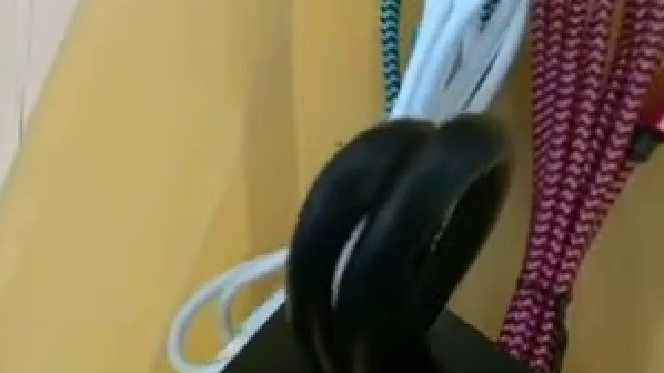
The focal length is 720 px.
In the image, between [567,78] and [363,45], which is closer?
[567,78]

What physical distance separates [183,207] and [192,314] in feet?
0.095

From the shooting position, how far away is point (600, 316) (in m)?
0.152

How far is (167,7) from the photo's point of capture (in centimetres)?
18.9

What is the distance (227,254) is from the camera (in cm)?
17.5

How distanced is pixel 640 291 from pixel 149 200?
0.386ft

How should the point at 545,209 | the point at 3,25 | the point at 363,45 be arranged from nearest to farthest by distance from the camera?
the point at 545,209
the point at 363,45
the point at 3,25

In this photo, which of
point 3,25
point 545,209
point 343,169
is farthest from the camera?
point 3,25

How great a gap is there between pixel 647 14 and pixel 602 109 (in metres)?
0.019

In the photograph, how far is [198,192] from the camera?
0.180 metres

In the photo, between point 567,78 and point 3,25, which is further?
point 3,25

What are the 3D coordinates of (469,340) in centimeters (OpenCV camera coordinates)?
(1.6, 1.8, 8.3)

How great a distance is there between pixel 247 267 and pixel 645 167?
0.290ft

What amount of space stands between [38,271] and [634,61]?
155 mm

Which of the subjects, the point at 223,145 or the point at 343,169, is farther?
the point at 223,145

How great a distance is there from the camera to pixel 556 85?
5.21 inches

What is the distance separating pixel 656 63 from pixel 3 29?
17.6 cm

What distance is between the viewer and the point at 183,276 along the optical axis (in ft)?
0.582

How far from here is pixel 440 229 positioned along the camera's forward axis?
0.072 metres

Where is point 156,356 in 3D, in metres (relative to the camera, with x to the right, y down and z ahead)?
(-0.045, 0.043, 0.176)

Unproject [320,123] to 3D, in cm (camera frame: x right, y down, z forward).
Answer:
(-0.3, -1.5, 17.3)

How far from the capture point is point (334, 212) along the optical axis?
0.074m

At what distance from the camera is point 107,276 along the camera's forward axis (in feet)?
0.605
